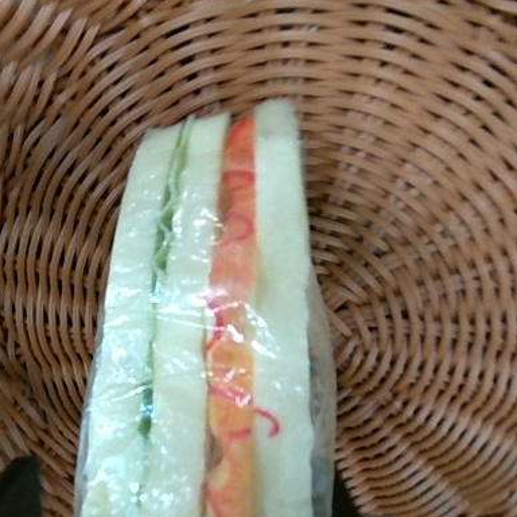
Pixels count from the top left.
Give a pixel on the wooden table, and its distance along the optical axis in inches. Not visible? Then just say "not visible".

not visible

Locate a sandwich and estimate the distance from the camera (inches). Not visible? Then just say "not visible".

(201,419), 4.3in

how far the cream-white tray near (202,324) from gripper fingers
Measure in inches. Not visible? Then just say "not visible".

not visible

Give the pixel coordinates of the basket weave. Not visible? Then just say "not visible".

(454,244)

